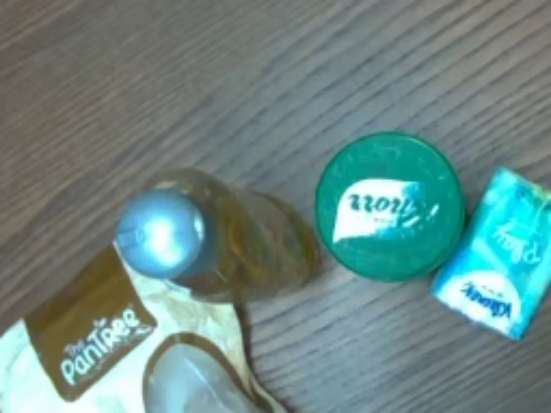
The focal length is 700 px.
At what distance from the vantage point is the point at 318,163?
39.7cm

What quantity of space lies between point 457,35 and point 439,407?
0.203m

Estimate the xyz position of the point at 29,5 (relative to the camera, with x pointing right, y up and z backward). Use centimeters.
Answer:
(-15.1, 12.3, -44.9)

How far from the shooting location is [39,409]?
1.271 feet

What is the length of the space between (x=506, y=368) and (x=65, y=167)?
28.2 cm

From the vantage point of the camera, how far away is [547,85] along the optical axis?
37.1 centimetres

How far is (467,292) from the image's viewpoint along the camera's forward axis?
13.67 inches

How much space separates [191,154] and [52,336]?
128 mm

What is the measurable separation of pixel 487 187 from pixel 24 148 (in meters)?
0.277

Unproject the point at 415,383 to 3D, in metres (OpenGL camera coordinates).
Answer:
(0.077, -0.097, -0.375)

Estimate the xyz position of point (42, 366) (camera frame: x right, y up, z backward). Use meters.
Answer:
(-0.128, -0.088, -0.387)

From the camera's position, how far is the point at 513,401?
1.187ft

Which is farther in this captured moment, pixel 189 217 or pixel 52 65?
pixel 52 65

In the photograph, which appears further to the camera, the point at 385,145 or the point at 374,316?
the point at 374,316

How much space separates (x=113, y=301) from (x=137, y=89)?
129 millimetres

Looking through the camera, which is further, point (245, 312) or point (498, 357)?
point (245, 312)

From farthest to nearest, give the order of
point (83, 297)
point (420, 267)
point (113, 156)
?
1. point (113, 156)
2. point (83, 297)
3. point (420, 267)

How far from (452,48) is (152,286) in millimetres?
207

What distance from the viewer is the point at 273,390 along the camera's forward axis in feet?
1.290

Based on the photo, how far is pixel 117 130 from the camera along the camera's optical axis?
0.428m

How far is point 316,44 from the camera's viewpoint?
15.87 inches

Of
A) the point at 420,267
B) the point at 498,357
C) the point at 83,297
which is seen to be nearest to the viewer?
the point at 420,267

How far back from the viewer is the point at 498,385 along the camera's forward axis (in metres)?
0.364
